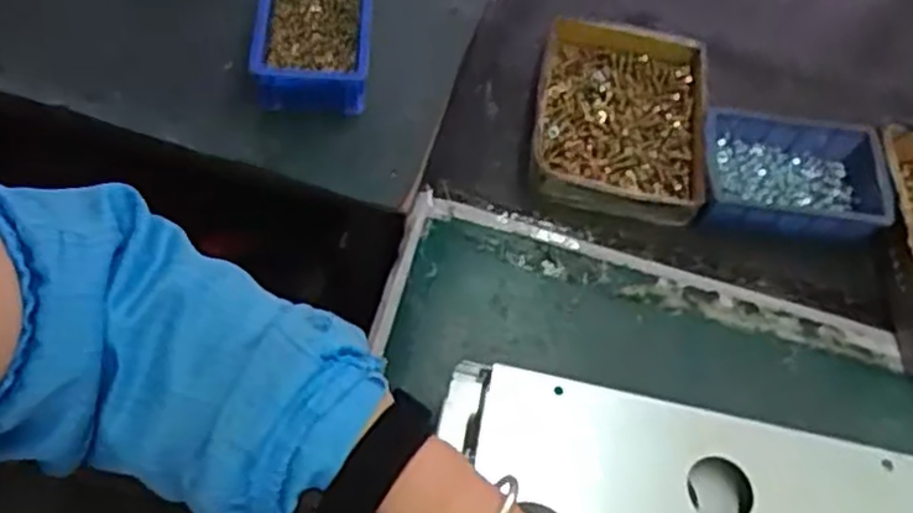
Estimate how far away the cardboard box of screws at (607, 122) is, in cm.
70.8
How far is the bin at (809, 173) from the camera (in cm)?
66.6
